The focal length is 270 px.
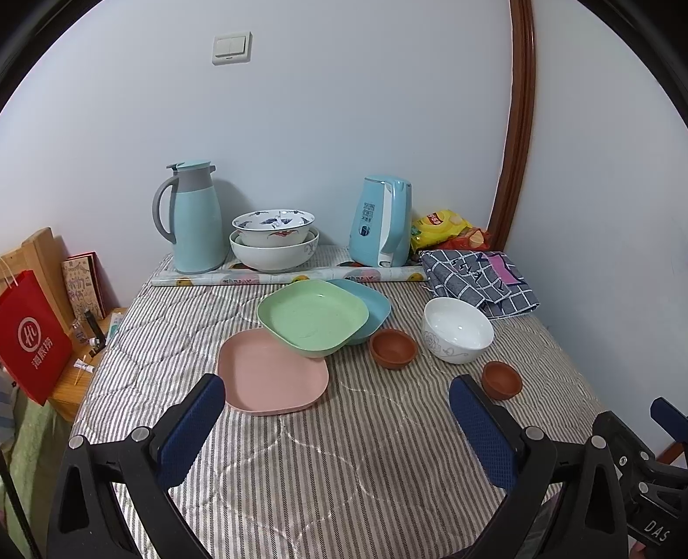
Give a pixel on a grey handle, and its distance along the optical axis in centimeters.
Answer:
[156, 203], 41.8 centimeters

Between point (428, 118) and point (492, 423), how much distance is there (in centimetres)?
73.0

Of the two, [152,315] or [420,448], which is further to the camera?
[152,315]

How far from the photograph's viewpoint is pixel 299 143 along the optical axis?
578mm

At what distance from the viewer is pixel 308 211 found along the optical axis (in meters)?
0.666

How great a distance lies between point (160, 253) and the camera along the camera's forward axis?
2.031 ft

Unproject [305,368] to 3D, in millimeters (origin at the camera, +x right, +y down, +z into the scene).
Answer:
(-51, 120, 344)

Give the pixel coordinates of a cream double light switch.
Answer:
[231,47]

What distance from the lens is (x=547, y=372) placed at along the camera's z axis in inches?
14.67

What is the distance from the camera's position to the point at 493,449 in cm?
6.5

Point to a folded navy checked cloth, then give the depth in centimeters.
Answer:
[478,279], 54.7 centimeters

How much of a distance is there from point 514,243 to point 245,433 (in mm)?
864

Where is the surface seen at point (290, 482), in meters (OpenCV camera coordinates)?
(-0.055, 0.210, 0.217)

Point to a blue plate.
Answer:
(371, 304)

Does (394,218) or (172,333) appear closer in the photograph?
(172,333)

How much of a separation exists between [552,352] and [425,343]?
318mm

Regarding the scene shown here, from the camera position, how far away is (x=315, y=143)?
58.5 centimetres

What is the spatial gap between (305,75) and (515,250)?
0.771 metres

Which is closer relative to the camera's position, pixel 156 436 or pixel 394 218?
pixel 156 436

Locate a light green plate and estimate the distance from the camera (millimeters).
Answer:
(312, 317), 399 millimeters

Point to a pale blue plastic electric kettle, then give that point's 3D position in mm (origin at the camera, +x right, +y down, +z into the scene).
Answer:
(379, 221), at (76, -124, 557)

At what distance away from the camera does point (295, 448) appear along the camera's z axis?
25.2 cm

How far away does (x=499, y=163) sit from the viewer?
0.687 m
